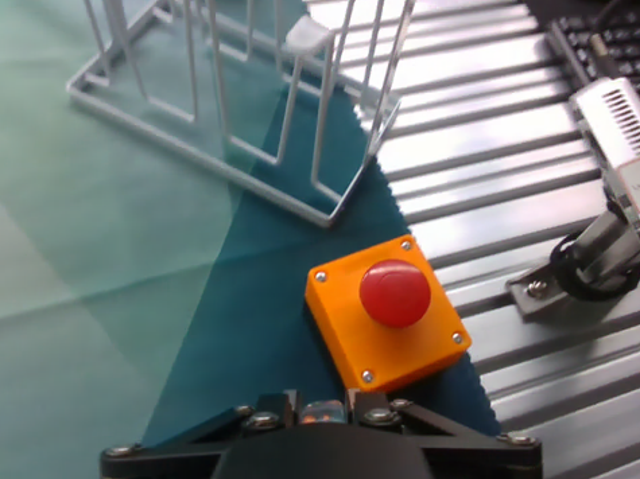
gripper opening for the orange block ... 0.074 metres.
